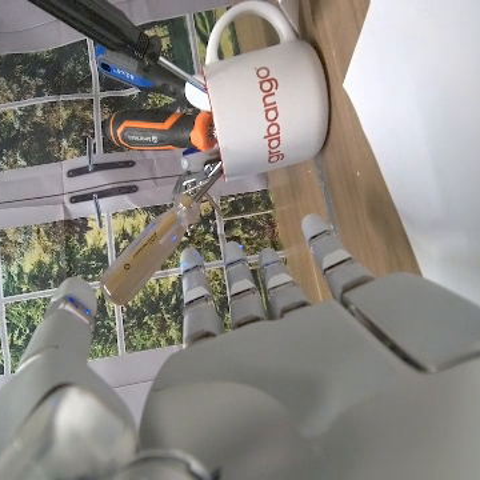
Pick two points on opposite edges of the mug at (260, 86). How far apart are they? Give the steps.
Physical size ≈ 8.8 cm
Edges: (209, 96), (324, 74)
Size in pixels = √((324 − 209)² + (96 − 74)²) = 117 px
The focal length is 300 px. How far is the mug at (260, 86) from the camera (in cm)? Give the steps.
Distance = focal length × physical size / size in pixels = 300 × 8.8 / 117 = 22.6 cm
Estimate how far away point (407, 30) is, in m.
0.13
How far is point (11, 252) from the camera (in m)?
0.52
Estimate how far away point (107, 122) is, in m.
0.55
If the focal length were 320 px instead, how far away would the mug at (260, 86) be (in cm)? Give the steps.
Distance = focal length × physical size / size in pixels = 320 × 8.8 / 117 = 24.1 cm
